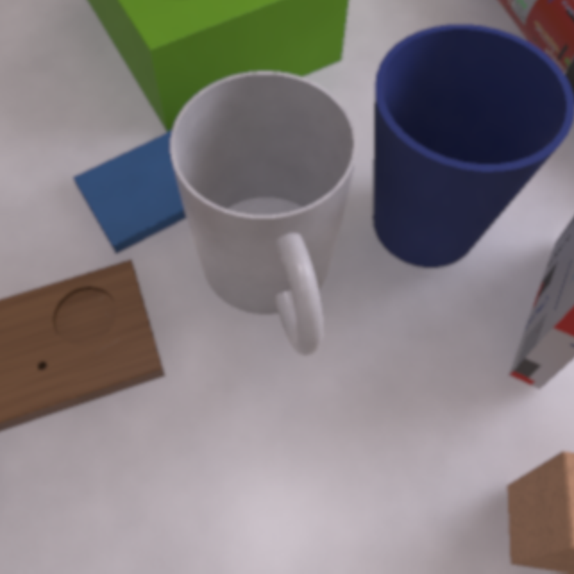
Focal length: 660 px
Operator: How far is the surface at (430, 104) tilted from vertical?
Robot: ~7°.
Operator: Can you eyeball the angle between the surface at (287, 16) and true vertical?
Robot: ~0°.
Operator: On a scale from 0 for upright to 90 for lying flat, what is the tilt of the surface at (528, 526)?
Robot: ~0°.
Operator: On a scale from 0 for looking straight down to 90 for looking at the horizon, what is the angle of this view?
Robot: ~26°.
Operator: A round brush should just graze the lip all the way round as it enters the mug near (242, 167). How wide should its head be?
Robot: ~6.8cm.
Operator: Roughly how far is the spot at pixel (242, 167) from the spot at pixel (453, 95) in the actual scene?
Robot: ~10.3cm.
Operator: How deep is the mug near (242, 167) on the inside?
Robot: ~8.6cm.
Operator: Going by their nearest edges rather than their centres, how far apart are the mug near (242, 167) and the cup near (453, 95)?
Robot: ~1.1cm.
